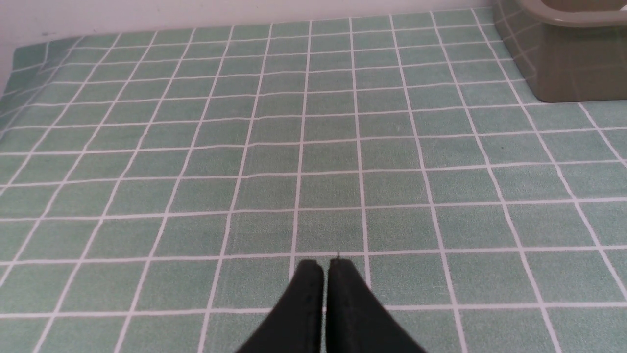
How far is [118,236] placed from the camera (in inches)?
12.76

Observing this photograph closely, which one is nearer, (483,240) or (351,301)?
(351,301)

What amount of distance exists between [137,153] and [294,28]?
0.273 metres

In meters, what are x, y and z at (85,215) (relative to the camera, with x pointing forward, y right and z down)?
(0.341, -0.176, 0.026)

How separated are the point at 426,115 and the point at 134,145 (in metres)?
0.269

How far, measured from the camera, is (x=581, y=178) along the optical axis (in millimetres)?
341

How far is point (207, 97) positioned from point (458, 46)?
0.285 metres

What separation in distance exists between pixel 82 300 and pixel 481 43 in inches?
18.36

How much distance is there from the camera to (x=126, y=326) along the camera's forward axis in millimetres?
270

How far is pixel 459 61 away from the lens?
1.572 feet

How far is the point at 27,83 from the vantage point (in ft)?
1.612

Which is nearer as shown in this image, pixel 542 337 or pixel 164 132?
pixel 542 337

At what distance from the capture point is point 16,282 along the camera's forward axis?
0.979 feet

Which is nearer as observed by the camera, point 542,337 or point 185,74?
point 542,337

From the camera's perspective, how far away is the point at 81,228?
332 mm

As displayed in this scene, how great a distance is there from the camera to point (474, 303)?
0.267 metres

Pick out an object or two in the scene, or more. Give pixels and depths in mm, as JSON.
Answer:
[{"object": "box", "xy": [568, 63], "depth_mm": 376}]

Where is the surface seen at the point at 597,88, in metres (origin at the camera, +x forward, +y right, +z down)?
(0.388, 0.247, -0.082)
